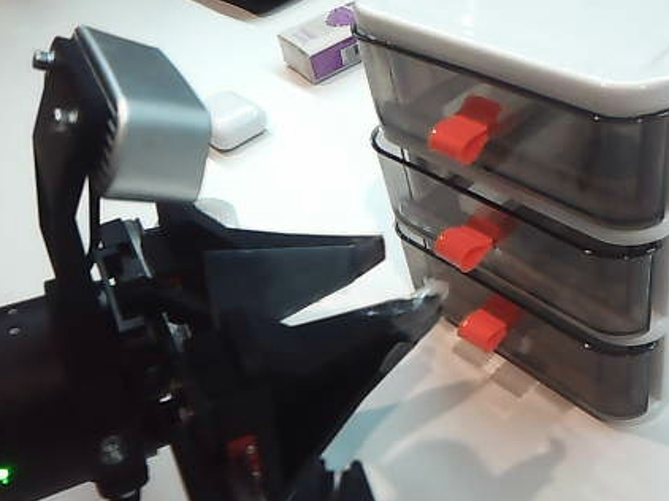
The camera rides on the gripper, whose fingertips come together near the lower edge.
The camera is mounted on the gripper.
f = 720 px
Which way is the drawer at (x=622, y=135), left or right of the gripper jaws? To bring the tool in line with the drawer at (x=622, y=135), nudge it right.
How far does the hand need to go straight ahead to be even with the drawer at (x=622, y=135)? Ignoring sideways offset, the drawer at (x=622, y=135) is ahead of the fingertips along the approach axis by 12.5 centimeters.
